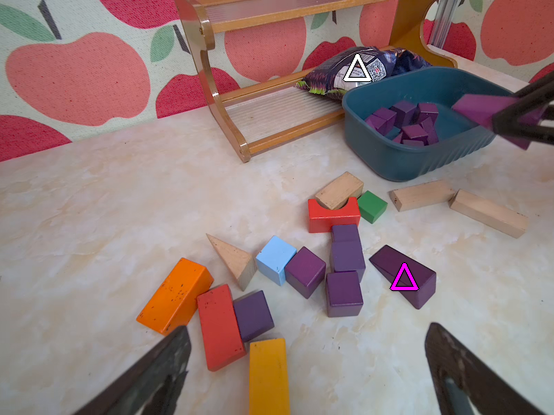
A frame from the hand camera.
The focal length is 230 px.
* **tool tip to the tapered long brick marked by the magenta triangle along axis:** 11.0 cm
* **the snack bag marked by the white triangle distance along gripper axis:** 38.7 cm
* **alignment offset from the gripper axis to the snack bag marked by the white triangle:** 9.0 cm right and 10.1 cm up
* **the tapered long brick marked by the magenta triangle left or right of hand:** Right
